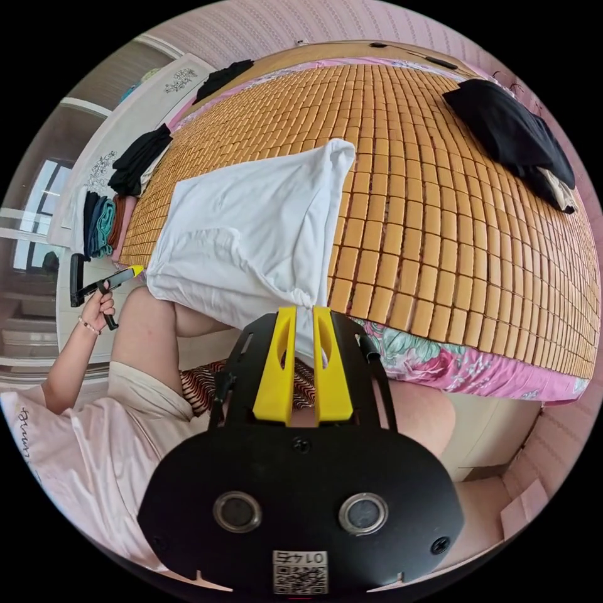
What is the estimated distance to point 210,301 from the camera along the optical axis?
0.307 m

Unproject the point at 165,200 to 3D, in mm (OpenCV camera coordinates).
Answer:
(-452, -351, 411)

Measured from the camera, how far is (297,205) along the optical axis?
0.221m

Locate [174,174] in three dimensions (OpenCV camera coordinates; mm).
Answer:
(-462, -478, 427)

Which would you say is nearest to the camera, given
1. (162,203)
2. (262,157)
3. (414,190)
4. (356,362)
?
(356,362)

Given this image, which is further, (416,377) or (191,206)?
(191,206)

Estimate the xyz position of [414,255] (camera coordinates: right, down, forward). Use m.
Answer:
(0.139, -0.063, 0.186)

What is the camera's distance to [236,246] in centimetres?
27.1

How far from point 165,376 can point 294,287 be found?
36.3 cm

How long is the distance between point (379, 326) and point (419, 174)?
0.231 meters

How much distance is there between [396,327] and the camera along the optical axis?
0.193 meters

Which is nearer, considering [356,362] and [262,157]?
[356,362]

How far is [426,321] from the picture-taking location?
0.589 ft

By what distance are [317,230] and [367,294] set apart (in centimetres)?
10.1

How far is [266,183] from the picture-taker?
10.32 inches

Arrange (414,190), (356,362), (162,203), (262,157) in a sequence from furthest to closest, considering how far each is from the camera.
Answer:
1. (162,203)
2. (262,157)
3. (414,190)
4. (356,362)

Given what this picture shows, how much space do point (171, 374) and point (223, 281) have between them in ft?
0.879

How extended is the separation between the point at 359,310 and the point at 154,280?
0.523 m

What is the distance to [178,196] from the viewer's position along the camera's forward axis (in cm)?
35.8

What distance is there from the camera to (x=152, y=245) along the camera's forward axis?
40.9cm

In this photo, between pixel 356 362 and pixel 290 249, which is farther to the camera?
pixel 290 249

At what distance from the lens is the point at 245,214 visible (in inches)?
10.66

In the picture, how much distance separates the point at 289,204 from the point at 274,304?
0.145 meters
